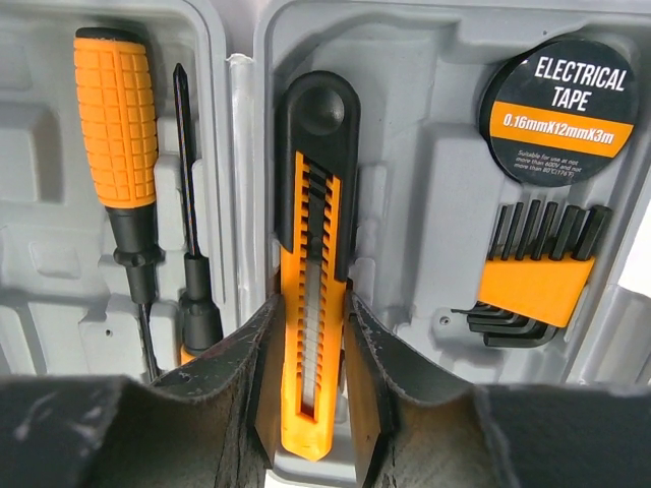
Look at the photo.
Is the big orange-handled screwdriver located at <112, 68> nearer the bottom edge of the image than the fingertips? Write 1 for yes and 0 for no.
0
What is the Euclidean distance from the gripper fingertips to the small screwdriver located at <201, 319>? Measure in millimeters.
46
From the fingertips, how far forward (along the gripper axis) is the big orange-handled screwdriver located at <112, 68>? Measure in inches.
1.5
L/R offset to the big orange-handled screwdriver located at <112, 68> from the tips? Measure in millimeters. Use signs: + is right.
-60
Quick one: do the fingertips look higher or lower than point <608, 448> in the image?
higher
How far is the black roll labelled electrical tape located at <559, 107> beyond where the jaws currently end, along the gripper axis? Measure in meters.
0.026
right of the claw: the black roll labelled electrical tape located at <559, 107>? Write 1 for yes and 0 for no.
1
